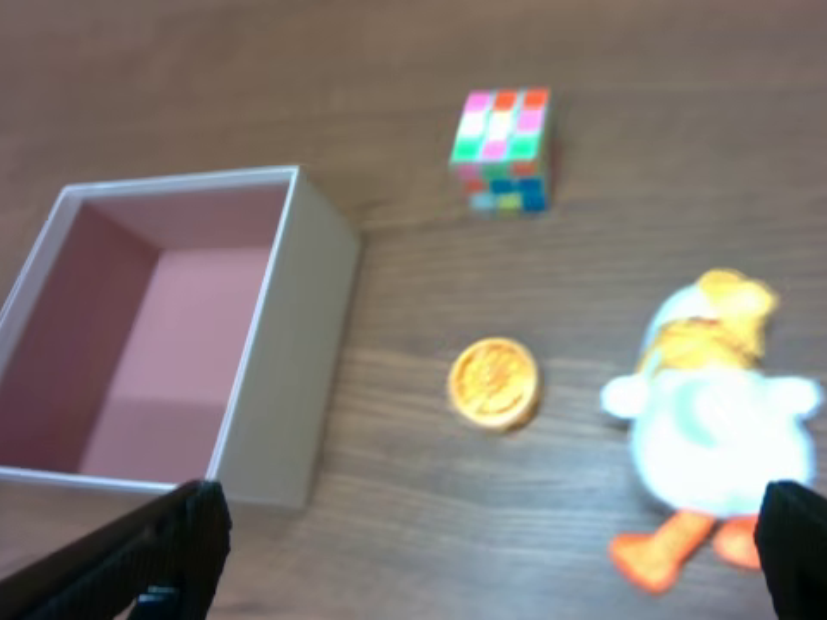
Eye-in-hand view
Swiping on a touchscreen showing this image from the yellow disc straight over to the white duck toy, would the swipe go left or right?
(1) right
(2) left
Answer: (1) right
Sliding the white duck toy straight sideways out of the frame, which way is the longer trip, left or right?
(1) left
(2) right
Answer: (1) left
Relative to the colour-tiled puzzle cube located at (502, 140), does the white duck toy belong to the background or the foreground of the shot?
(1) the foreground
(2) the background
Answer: (1) the foreground
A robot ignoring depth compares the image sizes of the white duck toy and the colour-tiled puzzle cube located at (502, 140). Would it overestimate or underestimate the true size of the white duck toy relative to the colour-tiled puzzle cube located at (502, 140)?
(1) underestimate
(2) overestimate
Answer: (2) overestimate
